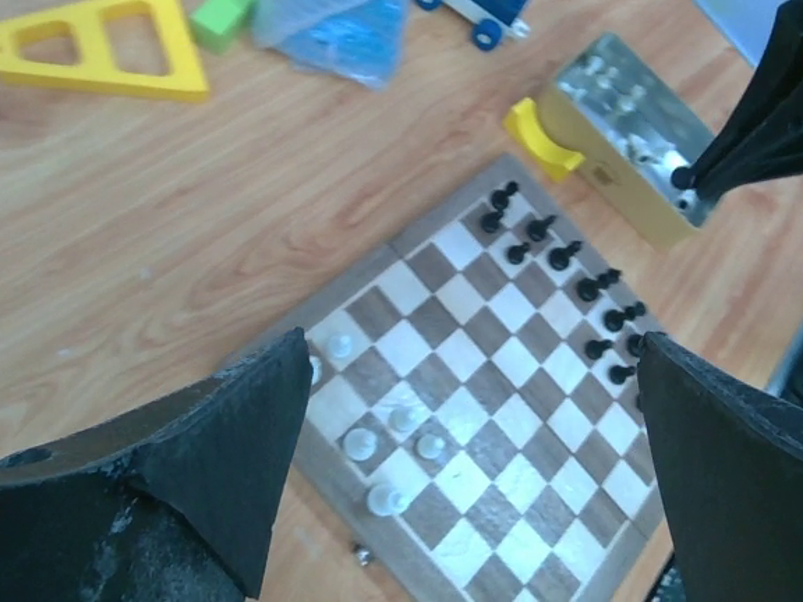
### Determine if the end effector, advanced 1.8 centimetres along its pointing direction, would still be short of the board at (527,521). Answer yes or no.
yes

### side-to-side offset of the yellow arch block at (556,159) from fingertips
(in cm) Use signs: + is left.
-7.0

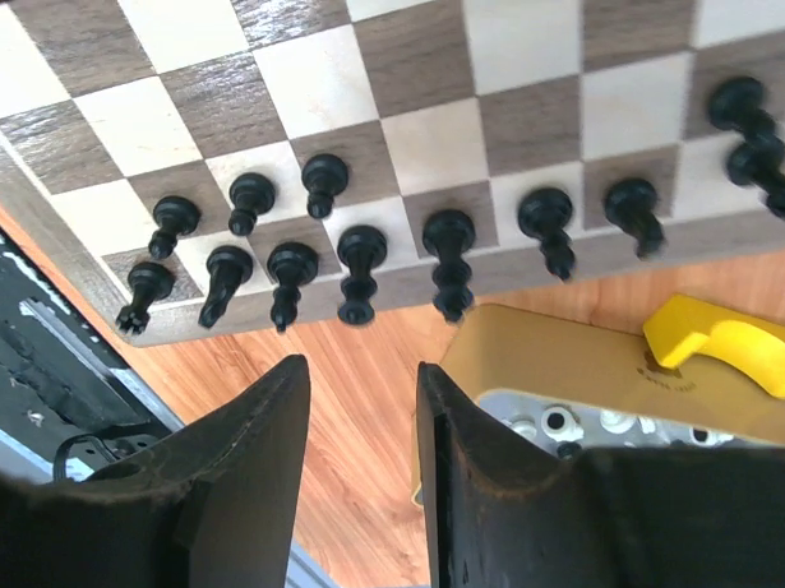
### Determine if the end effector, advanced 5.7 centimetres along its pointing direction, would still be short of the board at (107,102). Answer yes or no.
yes

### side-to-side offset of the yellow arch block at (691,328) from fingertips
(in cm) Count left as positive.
-14.1

